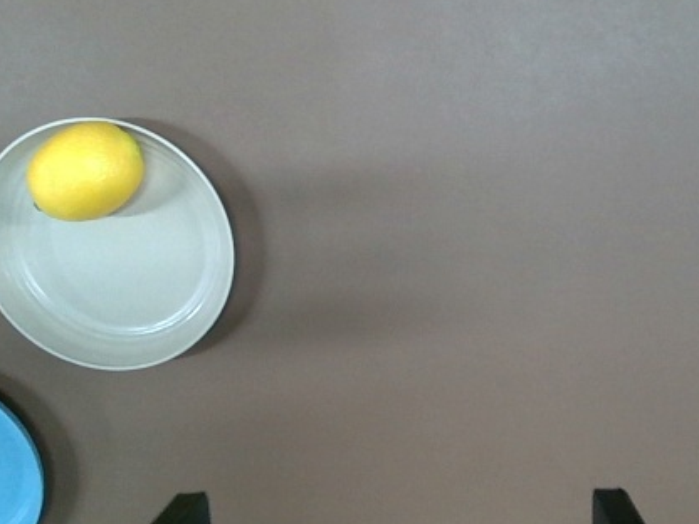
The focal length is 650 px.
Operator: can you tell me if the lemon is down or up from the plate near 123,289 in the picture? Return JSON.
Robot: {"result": "up"}
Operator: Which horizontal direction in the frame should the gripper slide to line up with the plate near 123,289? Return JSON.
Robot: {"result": "left"}
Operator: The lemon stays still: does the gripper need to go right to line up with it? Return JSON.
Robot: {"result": false}
